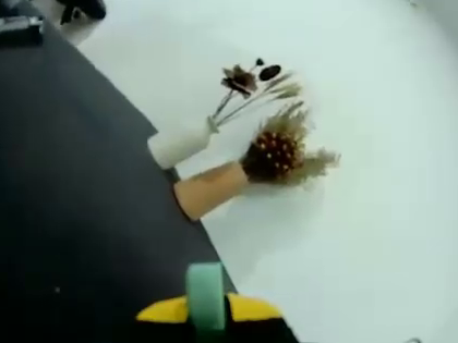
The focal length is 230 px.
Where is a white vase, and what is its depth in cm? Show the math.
Position in the image: (171, 146)
Edge pixels: (177, 127), (191, 155)
Size in pixels = √((191 - 177)² + (155 - 127)²) = 31 px
Physical size ≈ 6.3 cm
Distance = focal length · physical size / size in pixels = 230 · 6.3 / 31 = 46.7 cm
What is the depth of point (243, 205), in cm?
57.8
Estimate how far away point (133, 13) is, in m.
0.68
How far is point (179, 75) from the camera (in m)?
0.63
